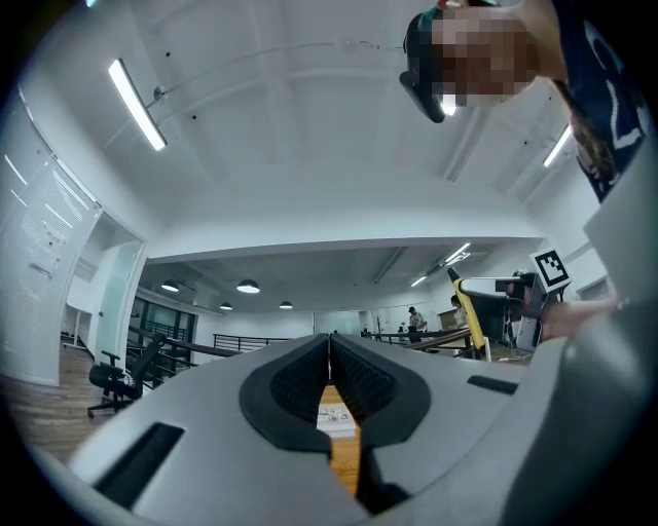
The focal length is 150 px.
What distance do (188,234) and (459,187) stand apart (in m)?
4.739

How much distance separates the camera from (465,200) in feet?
6.870

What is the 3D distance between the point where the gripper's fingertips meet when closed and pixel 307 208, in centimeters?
205.6

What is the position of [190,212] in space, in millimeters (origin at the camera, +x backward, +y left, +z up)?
(-2131, 2429, 868)

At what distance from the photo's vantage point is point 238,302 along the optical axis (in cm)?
732.0

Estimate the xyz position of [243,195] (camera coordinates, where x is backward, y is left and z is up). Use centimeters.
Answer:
(-217.7, 136.0, 104.5)

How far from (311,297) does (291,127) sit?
6.625 m

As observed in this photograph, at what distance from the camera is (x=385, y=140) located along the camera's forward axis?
2.080 meters

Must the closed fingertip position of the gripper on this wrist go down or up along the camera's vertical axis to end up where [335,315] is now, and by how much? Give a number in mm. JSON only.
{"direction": "down", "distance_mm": 2565}

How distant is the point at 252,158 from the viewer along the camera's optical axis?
7.210 feet

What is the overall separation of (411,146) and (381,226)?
1.769 meters

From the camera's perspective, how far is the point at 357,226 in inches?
72.43

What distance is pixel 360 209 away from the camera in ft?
6.449

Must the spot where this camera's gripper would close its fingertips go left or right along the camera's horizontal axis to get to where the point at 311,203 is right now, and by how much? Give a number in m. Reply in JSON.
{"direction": "left", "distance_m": 0.251}

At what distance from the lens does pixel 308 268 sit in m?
5.888

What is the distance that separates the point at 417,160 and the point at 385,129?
3.002 ft

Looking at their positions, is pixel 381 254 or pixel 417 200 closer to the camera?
pixel 417 200

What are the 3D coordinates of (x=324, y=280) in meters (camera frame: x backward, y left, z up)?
(-7.121, 0.208, -0.912)

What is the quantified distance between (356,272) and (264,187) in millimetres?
5051

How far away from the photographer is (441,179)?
232.8 centimetres

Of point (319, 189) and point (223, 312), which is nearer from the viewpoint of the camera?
point (319, 189)

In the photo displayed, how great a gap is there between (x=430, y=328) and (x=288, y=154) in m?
8.919

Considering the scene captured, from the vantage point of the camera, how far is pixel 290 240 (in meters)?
1.769

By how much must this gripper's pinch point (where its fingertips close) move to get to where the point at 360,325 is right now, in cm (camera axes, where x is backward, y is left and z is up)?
(-687.4, -148.7, -298.7)

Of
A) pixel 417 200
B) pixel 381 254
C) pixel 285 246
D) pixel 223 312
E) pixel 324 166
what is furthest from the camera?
pixel 223 312

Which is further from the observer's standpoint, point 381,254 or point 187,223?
point 381,254

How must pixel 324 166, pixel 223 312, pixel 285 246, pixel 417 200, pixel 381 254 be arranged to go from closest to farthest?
1. pixel 285 246
2. pixel 417 200
3. pixel 324 166
4. pixel 381 254
5. pixel 223 312
